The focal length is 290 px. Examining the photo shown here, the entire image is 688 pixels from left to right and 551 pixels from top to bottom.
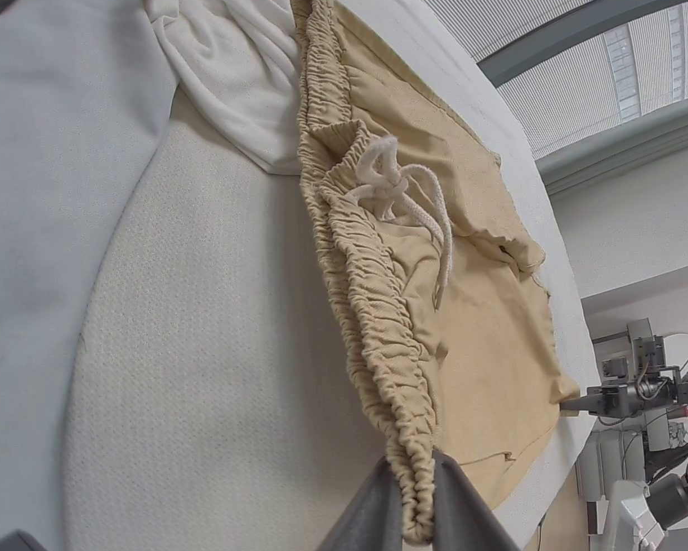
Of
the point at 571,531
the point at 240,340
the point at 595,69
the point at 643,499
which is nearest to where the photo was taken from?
the point at 240,340

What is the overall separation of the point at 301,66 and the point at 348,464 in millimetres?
232

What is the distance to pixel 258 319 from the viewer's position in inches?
5.09

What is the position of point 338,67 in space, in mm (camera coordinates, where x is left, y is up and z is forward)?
(9, 135, 169)

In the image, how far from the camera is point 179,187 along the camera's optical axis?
12.6 centimetres

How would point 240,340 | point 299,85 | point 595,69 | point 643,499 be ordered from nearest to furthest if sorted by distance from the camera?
point 240,340 < point 299,85 < point 643,499 < point 595,69

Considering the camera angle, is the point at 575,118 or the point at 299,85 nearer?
the point at 299,85

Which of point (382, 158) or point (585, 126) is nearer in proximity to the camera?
point (382, 158)

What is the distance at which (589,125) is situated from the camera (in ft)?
4.060

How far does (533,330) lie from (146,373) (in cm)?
36.2

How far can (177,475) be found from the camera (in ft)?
0.277

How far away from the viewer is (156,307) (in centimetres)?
10.5

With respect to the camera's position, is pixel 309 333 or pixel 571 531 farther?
pixel 571 531

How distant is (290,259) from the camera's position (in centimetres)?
15.2

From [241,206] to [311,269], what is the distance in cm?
4.9

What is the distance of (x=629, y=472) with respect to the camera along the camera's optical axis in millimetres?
1157

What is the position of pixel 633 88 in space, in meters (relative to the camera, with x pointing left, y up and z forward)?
(-1.503, 1.123, 0.931)

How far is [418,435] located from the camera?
2.87 inches

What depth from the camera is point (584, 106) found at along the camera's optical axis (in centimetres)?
114.2

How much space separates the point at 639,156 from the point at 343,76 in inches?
85.54

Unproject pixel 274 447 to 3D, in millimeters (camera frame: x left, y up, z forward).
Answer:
(32, -70, 109)

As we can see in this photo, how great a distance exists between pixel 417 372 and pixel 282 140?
147mm

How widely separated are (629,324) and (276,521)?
2.575m
